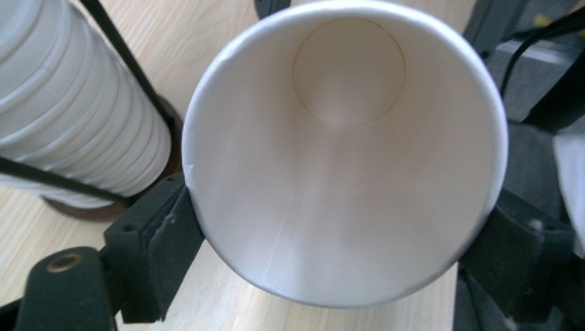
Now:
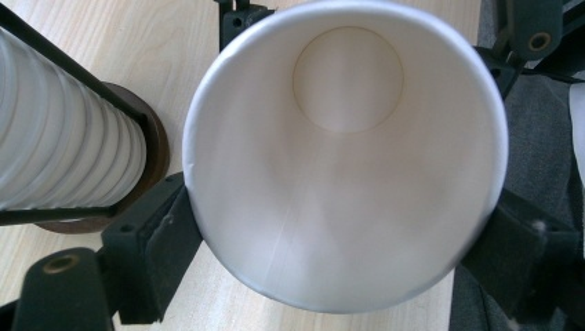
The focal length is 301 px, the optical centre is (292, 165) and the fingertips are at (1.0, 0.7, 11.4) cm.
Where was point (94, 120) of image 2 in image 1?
[135, 111]
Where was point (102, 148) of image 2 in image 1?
[137, 136]
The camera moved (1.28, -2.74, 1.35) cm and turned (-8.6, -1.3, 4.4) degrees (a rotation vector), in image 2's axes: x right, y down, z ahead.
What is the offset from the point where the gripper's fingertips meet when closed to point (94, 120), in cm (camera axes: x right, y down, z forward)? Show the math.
In image 1: (135, 111)
Lens distortion: small
Corrected for the turn = (135, 111) rotated by (8.6, 1.3, -4.4) degrees = (133, 76)
Parallax in y = 76 − 120 = -44 px
Pixels from centre = 76 − 165 = -89 px
Depth = (focal length × move down − pixels from centre × move ahead) / parallax = (301 × (-2.74) − (-89) × 1.35) / (-44) = (-824.74 − (-120.15)) / (-44) = -704.59 / (-44) = 16.0 cm
Right of the camera ≈ -10.7 cm
Down from the camera ≈ -2.4 cm
Offset = (right, down, depth) − fingertips = (-10.7, -2.4, 16.0) − (1.0, 0.7, 11.4) = (-11.7, -3.1, 4.6) cm
Between the fingers? no
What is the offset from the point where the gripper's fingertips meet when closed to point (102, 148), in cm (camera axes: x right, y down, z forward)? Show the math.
In image 1: (137, 136)
Lens distortion: small
Corrected for the turn = (137, 136) rotated by (8.6, 1.3, -4.4) degrees = (139, 102)
Parallax in y = 102 − 148 = -46 px
Pixels from centre = 102 − 165 = -63 px
Depth = (focal length × move down − pixels from centre × move ahead) / parallax = (301 × (-2.74) − (-63) × 1.35) / (-46) = (-824.74 − (-85.05)) / (-46) = -739.69 / (-46) = 16.1 cm
Right of the camera = (x − centre x) × depth / focal length = (102 − 292) × 16.1 / 301 = -10.2 cm
Down from the camera = (y − centre y) × depth / focal length = (148 − 165) × 16.1 / 301 = -0.9 cm
Offset = (right, down, depth) − fingertips = (-10.2, -0.9, 16.1) − (1.0, 0.7, 11.4) = (-11.2, -1.6, 4.7) cm
Between the fingers? no
